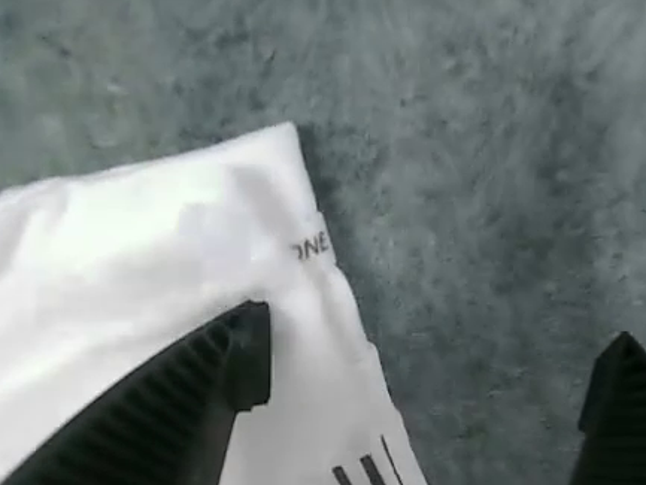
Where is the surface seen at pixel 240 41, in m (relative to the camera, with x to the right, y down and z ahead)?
(-0.015, -0.038, 0.124)

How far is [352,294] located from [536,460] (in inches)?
2.61

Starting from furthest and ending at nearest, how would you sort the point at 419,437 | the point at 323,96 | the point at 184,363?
the point at 419,437
the point at 323,96
the point at 184,363

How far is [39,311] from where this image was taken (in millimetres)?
131

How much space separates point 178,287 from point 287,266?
0.022 metres

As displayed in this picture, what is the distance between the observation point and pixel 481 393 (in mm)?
161

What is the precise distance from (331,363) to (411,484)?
0.120 feet

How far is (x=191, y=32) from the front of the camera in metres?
0.121

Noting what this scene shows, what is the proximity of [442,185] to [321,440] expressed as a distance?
0.061 m

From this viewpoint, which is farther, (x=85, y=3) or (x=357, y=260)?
(x=357, y=260)

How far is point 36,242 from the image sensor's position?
0.128 metres

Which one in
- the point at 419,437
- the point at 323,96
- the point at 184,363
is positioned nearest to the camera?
the point at 184,363

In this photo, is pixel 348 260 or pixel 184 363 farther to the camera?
pixel 348 260

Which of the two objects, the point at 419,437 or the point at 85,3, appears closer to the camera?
the point at 85,3

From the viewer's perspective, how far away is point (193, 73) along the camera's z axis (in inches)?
4.88

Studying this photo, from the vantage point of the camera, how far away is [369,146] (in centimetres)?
13.7

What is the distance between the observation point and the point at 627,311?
6.32 inches

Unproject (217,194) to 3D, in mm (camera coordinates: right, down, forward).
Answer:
(-20, -9, 126)

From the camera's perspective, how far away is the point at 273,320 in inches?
5.27

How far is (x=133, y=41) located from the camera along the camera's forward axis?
119mm

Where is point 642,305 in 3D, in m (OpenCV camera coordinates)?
(0.075, 0.015, 0.161)

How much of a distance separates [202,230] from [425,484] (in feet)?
0.264

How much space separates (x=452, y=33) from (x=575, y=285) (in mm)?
65
